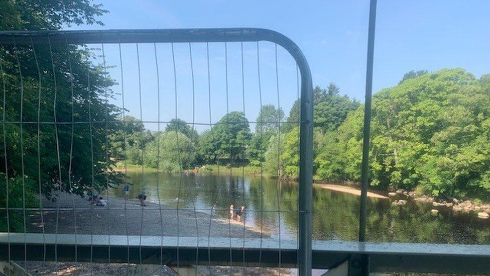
the metal post at column 306, row 172 depth from viewpoint (m)	1.61
the metal post at column 306, row 172_width (m)	0.04
